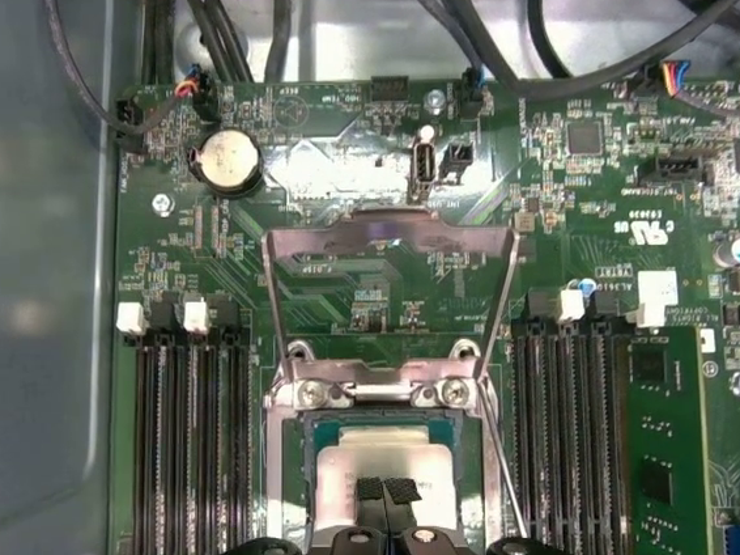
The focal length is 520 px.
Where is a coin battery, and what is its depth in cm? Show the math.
Pixel: (232, 157)
Opposite edges: (206, 136), (250, 190)
Size in the image = sqrt((250 - 206)**2 + (190 - 136)**2) = 70 px
Real size ~ 2.3 cm
Depth = focal length * real size / size in the image = 520 * 2.3 / 70 = 17.1 cm
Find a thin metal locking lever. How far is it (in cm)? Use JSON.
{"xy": [501, 456], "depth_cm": 16.8}
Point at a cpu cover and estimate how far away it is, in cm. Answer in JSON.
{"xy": [388, 234], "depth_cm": 11.9}
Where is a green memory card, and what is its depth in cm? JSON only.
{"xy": [660, 481], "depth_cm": 14.9}
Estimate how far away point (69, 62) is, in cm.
14.5
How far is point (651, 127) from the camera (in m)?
0.181
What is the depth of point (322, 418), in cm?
16.6
